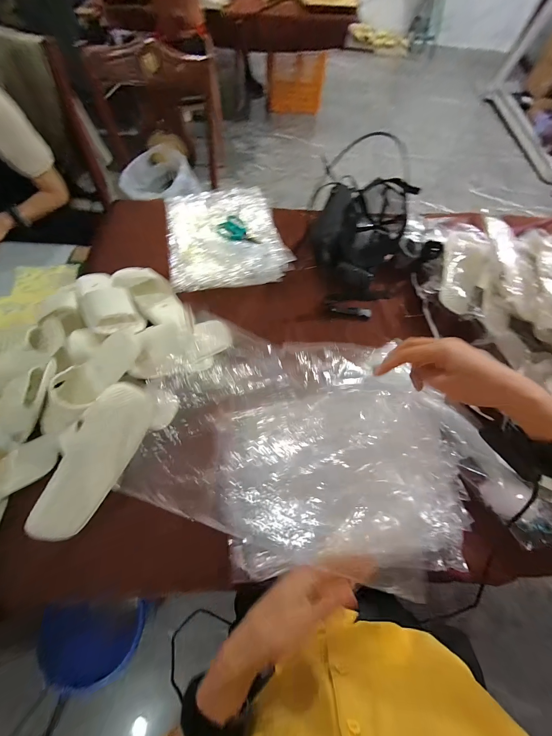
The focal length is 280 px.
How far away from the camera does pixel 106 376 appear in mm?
540

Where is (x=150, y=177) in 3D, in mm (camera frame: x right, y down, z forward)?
(-509, -772, 1125)

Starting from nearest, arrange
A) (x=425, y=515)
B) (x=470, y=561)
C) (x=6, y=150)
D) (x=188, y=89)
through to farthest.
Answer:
1. (x=425, y=515)
2. (x=470, y=561)
3. (x=6, y=150)
4. (x=188, y=89)

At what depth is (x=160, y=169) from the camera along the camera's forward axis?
1.132 meters

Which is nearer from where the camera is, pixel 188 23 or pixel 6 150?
pixel 6 150

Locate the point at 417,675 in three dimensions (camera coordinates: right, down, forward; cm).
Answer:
(14.7, 31.8, 28.7)

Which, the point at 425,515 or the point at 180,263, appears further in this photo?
the point at 180,263

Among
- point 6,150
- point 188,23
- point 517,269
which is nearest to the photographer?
point 517,269

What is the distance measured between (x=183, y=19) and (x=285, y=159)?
3.093 feet

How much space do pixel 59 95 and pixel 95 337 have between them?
1.095 meters

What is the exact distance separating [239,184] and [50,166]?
146.2 centimetres

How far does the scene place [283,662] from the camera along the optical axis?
0.333 metres

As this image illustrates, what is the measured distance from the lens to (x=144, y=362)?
573mm

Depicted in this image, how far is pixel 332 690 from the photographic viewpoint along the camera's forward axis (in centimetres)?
25.5

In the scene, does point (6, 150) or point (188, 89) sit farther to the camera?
point (188, 89)

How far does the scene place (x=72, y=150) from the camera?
109.5 cm

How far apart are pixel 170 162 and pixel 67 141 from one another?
0.381m

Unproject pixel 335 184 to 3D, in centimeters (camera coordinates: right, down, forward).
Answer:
(17.4, -54.0, 81.6)

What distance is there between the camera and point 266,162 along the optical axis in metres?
2.213

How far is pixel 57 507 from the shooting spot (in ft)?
1.504

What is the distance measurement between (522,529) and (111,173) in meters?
1.842

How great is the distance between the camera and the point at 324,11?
1813 mm

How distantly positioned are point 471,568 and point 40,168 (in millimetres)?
1540
